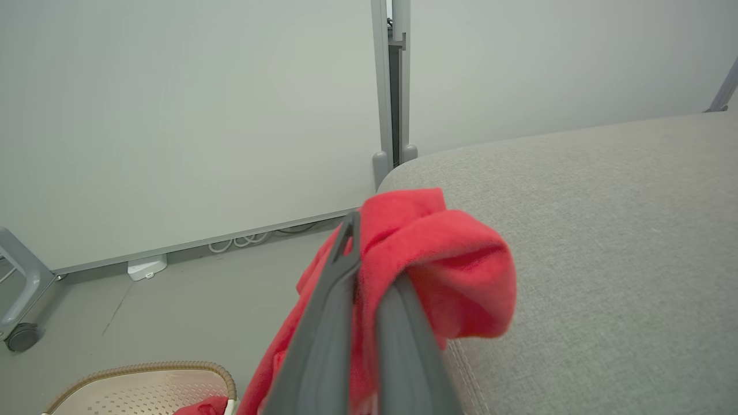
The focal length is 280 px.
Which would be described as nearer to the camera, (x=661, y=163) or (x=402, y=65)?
(x=661, y=163)

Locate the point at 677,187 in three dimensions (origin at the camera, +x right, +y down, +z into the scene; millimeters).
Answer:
(354, -19, 301)

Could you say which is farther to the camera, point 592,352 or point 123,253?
point 123,253

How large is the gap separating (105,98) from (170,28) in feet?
0.645

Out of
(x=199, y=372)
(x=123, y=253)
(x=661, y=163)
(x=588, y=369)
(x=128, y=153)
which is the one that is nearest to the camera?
(x=588, y=369)

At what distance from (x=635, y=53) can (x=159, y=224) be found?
4.333 feet

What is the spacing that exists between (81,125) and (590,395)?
0.859 meters

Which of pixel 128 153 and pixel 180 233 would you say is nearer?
pixel 128 153

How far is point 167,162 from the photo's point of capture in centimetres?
62.6

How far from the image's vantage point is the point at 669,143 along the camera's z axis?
1.275 feet

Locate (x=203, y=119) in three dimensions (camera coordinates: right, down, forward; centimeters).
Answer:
(-34.6, -18.1, 59.2)

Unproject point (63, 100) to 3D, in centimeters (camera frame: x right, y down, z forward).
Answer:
(-58.6, -20.2, 51.2)

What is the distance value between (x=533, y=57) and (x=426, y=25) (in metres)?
0.289

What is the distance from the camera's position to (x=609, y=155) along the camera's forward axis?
37.3cm

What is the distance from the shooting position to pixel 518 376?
0.628 ft

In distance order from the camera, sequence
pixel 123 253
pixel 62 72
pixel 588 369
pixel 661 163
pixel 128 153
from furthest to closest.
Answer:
pixel 123 253
pixel 128 153
pixel 62 72
pixel 661 163
pixel 588 369

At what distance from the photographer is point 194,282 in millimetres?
750

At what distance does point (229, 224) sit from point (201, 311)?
8.82 inches

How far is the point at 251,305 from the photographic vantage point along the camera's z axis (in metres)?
0.675

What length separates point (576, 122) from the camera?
0.800 m

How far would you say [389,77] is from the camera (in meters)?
0.626

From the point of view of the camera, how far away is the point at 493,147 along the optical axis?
45.0cm

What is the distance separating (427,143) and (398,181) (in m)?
0.357
